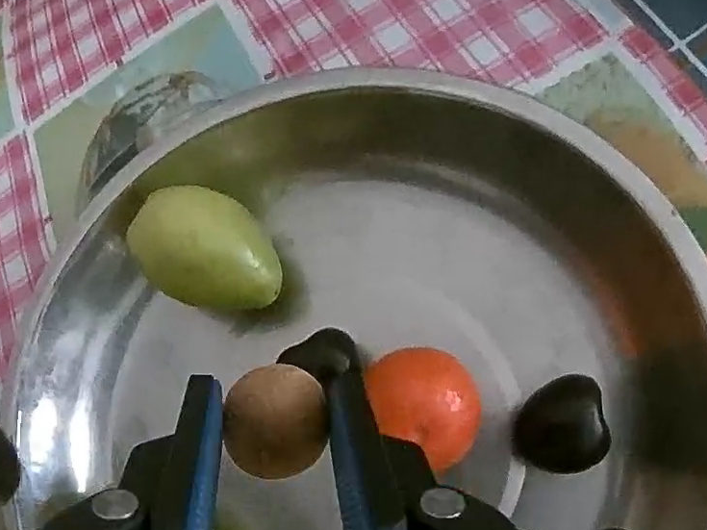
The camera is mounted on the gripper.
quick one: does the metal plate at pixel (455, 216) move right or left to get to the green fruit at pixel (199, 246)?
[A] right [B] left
B
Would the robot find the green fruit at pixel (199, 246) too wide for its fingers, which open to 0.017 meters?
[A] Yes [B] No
A
